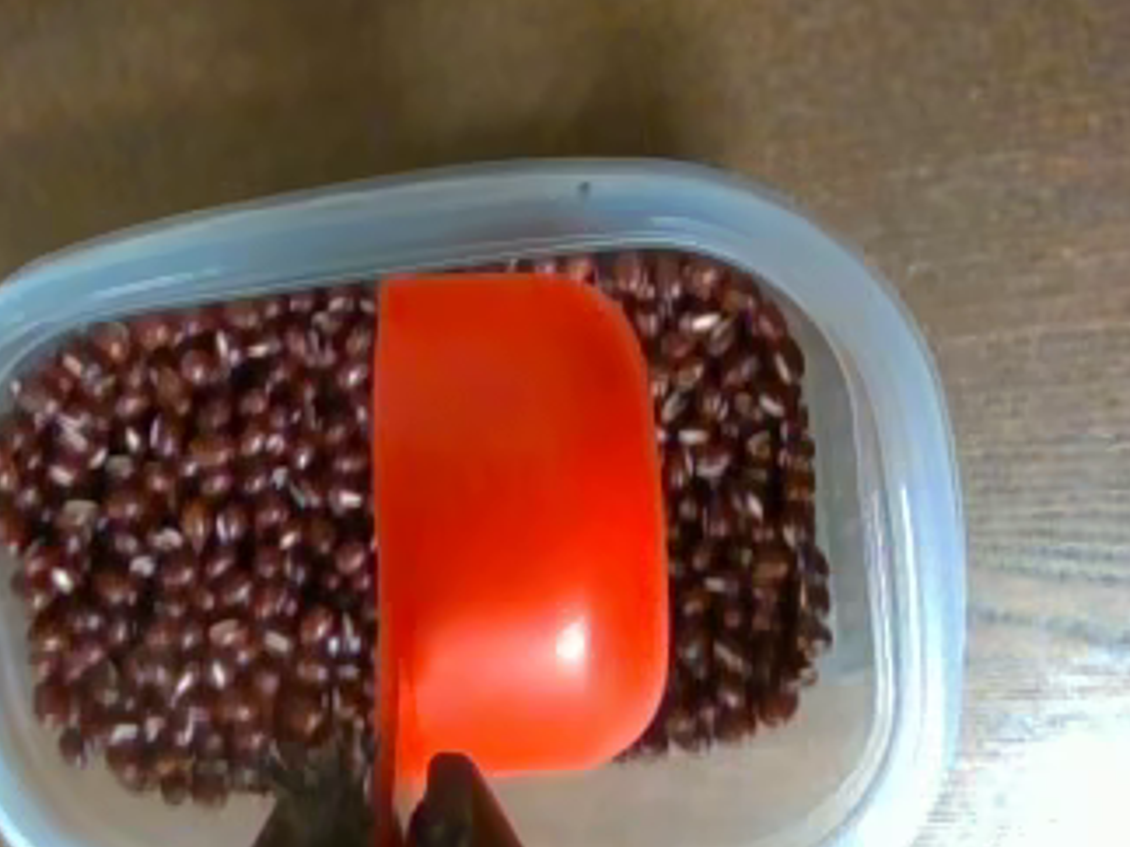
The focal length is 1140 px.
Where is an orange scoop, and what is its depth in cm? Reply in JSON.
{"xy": [512, 442], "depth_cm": 10.5}
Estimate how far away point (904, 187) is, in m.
0.211
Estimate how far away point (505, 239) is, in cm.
15.8
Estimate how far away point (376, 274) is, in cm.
16.6
